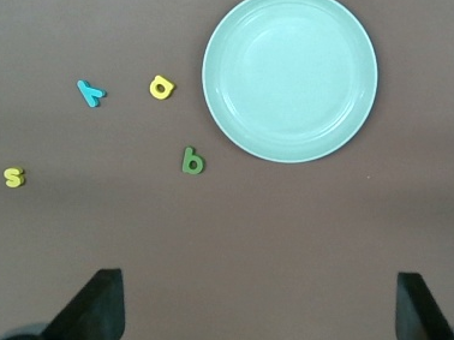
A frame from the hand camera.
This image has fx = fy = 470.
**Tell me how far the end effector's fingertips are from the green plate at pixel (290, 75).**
15.6 inches

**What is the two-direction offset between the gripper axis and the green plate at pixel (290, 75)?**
0.3 inches right / 2.4 inches up

